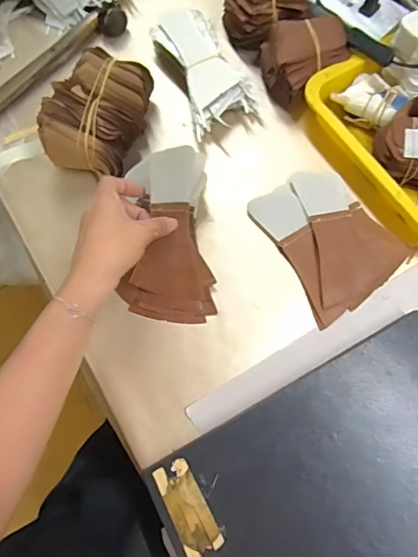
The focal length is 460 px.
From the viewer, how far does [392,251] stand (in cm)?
48.8

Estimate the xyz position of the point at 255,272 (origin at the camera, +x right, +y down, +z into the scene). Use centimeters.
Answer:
(5.1, -0.6, 49.7)

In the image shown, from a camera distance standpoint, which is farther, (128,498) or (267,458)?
(128,498)

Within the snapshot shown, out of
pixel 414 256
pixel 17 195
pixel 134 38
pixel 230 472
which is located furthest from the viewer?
pixel 134 38

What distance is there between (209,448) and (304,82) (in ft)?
1.363

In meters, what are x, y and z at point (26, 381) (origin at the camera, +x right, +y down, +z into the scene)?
(-0.143, 0.080, 0.364)

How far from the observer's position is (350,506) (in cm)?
38.6

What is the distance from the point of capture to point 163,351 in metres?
0.466

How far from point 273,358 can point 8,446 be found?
0.247 m

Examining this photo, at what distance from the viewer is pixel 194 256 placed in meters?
0.479

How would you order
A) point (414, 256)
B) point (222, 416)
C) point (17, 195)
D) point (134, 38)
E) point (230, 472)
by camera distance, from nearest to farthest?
point (230, 472) < point (222, 416) < point (414, 256) < point (17, 195) < point (134, 38)

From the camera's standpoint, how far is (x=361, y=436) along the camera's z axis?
407 millimetres

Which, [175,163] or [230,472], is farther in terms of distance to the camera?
[175,163]

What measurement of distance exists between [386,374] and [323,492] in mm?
121

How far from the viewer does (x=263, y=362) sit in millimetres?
460

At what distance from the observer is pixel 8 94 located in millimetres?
583

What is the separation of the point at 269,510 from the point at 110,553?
0.158 meters

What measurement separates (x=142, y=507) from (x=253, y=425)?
5.30 inches

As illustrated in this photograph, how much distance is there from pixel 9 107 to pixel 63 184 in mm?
126

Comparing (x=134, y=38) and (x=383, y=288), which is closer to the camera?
(x=383, y=288)

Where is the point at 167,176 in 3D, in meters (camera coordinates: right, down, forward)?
(-0.042, -0.104, 0.467)

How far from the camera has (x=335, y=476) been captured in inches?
15.63

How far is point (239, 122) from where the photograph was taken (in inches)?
22.16
